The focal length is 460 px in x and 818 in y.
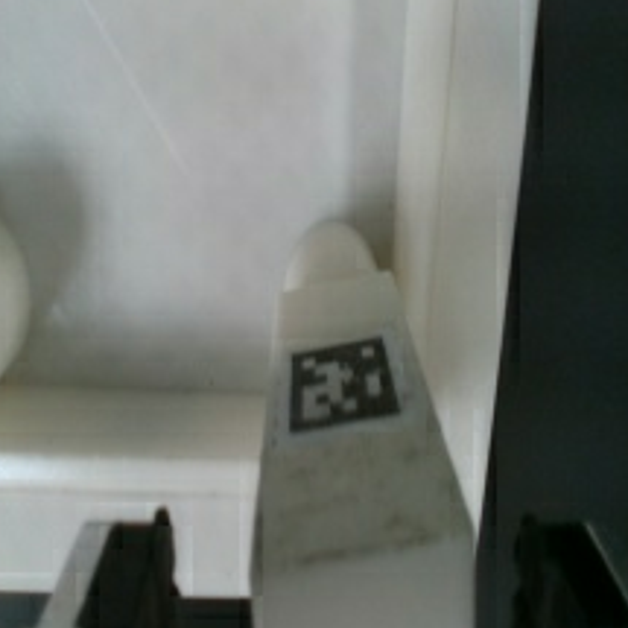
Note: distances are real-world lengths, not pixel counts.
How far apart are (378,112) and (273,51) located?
0.110 feet

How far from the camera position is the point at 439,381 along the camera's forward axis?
133 millimetres

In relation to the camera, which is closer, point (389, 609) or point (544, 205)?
point (389, 609)

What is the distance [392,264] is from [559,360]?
0.064 meters

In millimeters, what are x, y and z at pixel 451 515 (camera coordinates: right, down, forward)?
(19, 16, 66)

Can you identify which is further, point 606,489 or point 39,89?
point 606,489

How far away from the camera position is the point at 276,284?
151mm

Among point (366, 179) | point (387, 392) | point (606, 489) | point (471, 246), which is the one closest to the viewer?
point (387, 392)

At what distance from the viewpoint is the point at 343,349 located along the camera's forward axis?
9.9cm

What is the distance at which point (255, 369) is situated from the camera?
0.514 feet

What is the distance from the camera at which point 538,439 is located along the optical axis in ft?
0.551

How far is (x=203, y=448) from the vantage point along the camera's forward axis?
13.8 cm

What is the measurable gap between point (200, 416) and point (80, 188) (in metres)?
0.054

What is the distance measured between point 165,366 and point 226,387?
0.068 ft

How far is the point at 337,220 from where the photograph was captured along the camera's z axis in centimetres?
14.8

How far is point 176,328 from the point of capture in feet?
0.502

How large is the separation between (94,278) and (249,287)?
0.049m

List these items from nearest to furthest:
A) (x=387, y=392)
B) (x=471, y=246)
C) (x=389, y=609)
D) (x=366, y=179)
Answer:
(x=389, y=609)
(x=387, y=392)
(x=471, y=246)
(x=366, y=179)

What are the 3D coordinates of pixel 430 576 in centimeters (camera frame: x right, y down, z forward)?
(1.6, 2.0, 6.4)

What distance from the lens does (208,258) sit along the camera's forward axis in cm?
14.9

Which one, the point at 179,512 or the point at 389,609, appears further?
the point at 179,512

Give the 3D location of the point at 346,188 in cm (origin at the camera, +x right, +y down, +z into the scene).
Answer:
(1.0, -2.2, 14.6)

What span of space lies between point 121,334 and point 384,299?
3.56 inches
